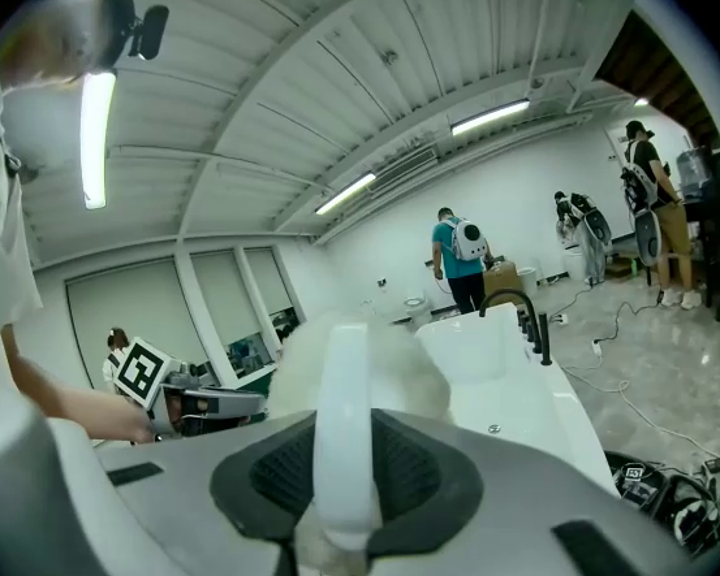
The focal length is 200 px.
(1) does the spot at pixel (340, 271) exceed 7 m in distance from the camera
Solution: no
(2) depth check: the spot at pixel (322, 298) vs the spot at pixel (214, 295), which is farther
Solution: the spot at pixel (322, 298)
(3) How far back from the lens is the spot at pixel (333, 208)?
Solution: 3.84 m
(4) I need to know if the spot at pixel (386, 177) is closer than 2 m to the camera.
Solution: no
(5) For the spot at pixel (366, 303) and the spot at pixel (223, 267), whose distance to the camera is larger?
Solution: the spot at pixel (366, 303)
(6) If I drew a straight line from the spot at pixel (386, 177) to the spot at pixel (340, 271), how long would it be?
Solution: 2.34 m
